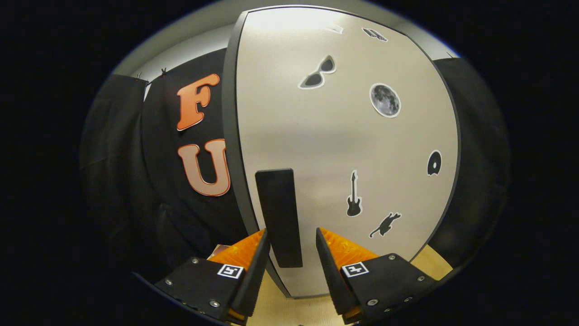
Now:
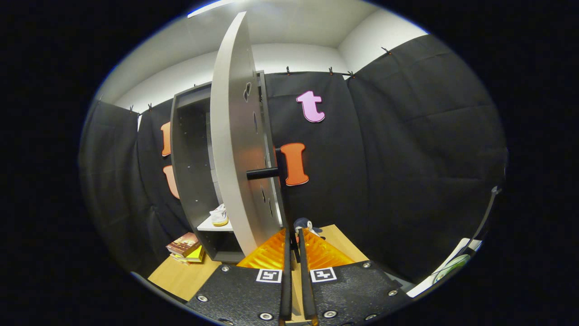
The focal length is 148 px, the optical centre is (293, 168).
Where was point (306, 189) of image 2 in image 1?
hidden
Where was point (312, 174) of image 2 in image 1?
hidden
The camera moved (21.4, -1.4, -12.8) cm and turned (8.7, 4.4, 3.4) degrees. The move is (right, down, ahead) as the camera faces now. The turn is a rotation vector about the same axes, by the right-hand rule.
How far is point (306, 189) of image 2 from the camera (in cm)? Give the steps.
Match in image 1: hidden, so can't triangulate
Depth ~ 92.9 cm
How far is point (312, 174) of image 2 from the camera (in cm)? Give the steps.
Match in image 1: hidden, so can't triangulate
Depth ~ 92.5 cm
